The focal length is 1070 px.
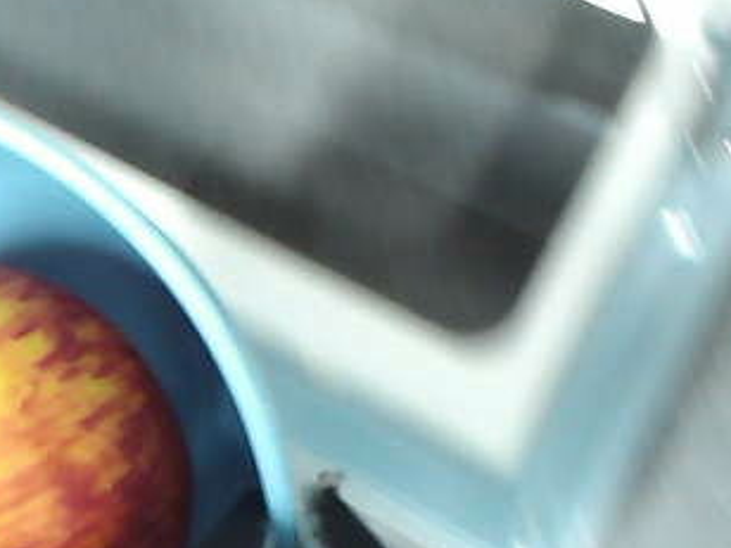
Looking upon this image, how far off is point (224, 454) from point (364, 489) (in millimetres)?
98

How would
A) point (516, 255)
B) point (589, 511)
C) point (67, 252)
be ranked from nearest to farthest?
point (67, 252) → point (589, 511) → point (516, 255)

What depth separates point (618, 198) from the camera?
0.788 feet

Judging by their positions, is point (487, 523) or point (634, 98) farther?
point (634, 98)

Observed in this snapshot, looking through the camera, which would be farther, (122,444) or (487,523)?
(487,523)

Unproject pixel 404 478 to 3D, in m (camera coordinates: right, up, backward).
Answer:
(0.009, -0.045, -0.236)

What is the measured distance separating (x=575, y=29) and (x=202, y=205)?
0.11m

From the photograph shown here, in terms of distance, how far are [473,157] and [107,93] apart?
0.11 meters

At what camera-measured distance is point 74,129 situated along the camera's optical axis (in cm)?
31.8

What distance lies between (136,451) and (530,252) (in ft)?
0.58

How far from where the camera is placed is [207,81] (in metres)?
0.31

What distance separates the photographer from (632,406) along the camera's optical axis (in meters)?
0.23

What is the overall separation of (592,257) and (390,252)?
0.07 metres

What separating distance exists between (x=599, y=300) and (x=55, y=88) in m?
0.18

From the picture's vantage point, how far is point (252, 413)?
0.371 ft

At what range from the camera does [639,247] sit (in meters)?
0.24

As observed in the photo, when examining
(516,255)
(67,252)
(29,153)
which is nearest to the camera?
(29,153)

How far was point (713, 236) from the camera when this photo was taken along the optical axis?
0.768 feet

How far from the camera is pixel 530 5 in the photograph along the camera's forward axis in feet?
0.97

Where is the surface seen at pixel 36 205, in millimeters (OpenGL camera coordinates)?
(-44, 9, -142)

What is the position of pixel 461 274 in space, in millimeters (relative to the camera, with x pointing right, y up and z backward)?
(26, 0, -289)

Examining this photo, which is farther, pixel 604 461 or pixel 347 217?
pixel 347 217

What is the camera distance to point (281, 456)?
0.375 feet
